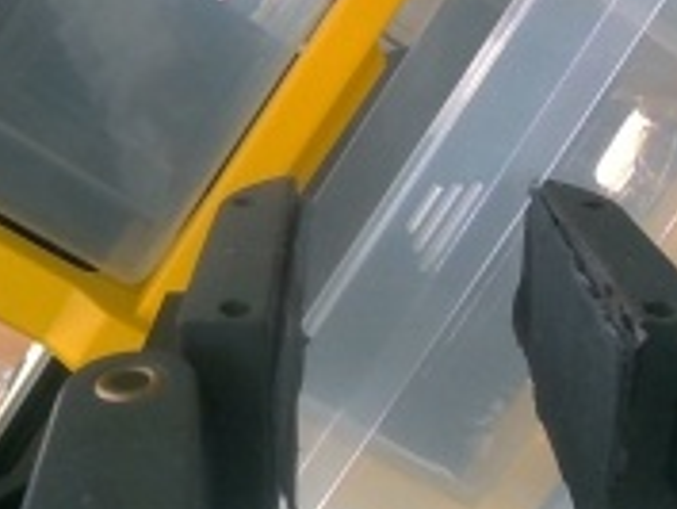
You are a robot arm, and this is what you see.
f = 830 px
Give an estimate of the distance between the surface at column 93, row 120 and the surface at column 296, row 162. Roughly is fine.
about 0.05 metres

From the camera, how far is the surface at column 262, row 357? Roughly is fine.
about 0.08 metres

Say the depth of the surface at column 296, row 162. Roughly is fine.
about 0.19 metres

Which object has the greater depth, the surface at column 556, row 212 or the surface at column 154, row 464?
the surface at column 556, row 212

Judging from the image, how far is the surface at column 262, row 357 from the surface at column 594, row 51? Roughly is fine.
about 0.05 metres

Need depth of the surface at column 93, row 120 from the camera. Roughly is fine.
about 0.18 metres

